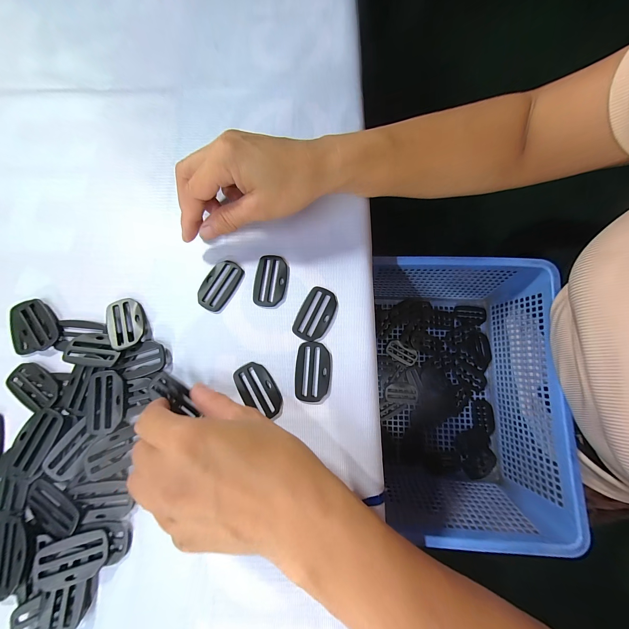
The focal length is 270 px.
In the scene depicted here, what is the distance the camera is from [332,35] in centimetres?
30.0

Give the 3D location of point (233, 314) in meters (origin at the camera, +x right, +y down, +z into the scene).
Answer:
(-0.069, 0.000, 0.227)

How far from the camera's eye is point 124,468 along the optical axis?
0.199 metres

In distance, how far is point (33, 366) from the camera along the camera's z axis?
8.67 inches

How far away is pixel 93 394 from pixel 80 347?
41 millimetres

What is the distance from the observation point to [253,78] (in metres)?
0.294

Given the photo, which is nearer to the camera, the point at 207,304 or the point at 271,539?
the point at 271,539

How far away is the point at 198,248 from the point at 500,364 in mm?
402

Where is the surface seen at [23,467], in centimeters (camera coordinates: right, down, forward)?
(-21.2, 11.1, 19.4)

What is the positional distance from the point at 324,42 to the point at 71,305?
1.244 feet

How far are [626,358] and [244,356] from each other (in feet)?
0.861

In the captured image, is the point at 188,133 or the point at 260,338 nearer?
the point at 260,338

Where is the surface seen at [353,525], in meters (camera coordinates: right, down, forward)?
(0.021, 0.110, 0.139)

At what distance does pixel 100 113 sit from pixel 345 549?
43.1 centimetres

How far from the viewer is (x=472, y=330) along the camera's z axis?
0.395 metres

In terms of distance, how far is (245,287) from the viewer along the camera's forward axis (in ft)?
0.766

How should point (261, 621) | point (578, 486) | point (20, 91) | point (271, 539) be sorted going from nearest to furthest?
point (271, 539) < point (261, 621) < point (578, 486) < point (20, 91)

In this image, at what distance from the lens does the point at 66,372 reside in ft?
0.725

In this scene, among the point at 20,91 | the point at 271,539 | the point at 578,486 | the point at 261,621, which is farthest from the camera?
the point at 20,91

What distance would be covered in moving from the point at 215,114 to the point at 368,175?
192mm

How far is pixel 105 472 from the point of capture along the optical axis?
0.195m

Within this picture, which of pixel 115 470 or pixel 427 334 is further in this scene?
pixel 427 334

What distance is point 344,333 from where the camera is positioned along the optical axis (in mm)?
222
